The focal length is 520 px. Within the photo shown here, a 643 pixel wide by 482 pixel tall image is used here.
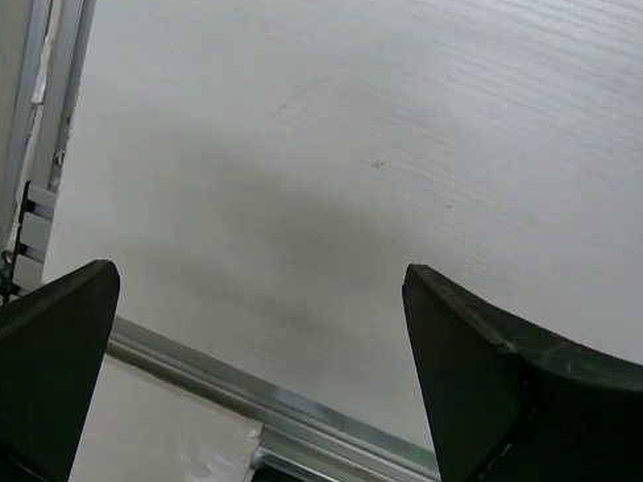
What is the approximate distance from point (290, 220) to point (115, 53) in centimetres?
11.9

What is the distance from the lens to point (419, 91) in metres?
0.229

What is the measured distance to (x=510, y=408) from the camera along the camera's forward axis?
0.085m

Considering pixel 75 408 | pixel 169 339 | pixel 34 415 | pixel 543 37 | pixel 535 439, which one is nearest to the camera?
pixel 535 439

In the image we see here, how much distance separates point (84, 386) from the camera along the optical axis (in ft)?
0.412

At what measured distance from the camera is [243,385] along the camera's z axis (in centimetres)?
29.3

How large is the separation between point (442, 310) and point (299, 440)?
0.211 meters

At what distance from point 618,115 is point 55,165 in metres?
0.282

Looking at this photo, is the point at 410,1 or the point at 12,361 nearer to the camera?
the point at 12,361

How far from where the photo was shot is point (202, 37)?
0.768ft

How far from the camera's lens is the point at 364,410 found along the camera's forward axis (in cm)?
28.4

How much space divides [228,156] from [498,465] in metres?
0.194

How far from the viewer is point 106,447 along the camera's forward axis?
1.020ft

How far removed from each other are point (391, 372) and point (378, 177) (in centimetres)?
10.3

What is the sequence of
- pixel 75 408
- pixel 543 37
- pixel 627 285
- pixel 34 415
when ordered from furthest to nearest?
pixel 627 285 → pixel 543 37 → pixel 75 408 → pixel 34 415

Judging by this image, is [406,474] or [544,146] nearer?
[544,146]

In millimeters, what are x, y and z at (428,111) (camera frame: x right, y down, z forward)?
(47, -58, 231)

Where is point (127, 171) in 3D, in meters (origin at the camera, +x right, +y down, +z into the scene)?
(-0.101, -0.036, 0.260)

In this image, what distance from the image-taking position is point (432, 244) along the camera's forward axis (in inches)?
9.83

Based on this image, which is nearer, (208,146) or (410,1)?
(410,1)

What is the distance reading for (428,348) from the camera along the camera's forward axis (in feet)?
0.423

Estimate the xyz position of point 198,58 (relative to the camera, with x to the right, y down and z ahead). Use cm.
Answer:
(-5.8, -8.7, 23.7)

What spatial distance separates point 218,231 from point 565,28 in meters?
0.180
